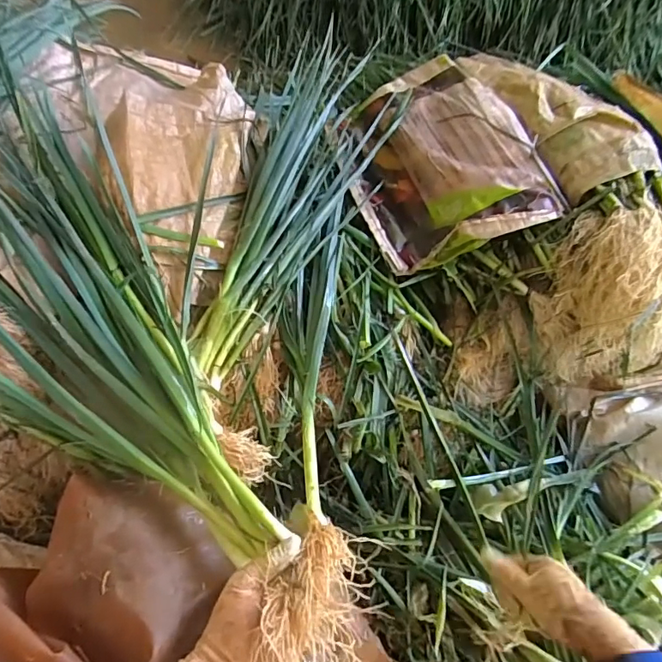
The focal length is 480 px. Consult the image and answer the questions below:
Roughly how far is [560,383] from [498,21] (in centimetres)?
94.2

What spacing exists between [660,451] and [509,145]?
0.547m

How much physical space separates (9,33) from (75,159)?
1.010 feet

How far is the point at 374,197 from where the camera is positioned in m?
0.787

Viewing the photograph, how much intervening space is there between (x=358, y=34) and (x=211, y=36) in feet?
1.303

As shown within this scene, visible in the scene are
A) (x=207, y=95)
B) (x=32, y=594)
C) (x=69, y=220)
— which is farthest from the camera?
(x=207, y=95)

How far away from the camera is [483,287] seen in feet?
2.509

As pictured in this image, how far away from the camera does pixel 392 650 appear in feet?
1.913

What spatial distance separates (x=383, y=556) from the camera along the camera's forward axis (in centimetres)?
65.2

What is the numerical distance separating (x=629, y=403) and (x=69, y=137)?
95.3 centimetres

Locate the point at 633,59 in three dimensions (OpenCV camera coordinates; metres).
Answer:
(0.809, -0.727, 1.294)

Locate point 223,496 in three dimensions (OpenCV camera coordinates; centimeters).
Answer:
(-10.4, 16.0, 46.8)

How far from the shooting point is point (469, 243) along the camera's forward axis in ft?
2.307

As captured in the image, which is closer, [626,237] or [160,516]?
[160,516]

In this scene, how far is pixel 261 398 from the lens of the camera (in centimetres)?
63.5

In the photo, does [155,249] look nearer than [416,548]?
Yes

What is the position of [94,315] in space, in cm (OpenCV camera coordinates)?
(-27.2, -1.7, 55.5)

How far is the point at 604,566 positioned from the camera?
2.109 ft

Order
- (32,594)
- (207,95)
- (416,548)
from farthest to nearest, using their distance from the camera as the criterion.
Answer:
1. (207,95)
2. (416,548)
3. (32,594)

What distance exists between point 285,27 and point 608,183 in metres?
0.963

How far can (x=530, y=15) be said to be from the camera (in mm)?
1196

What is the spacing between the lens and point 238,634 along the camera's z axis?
38.7 cm

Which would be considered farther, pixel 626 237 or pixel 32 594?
pixel 626 237
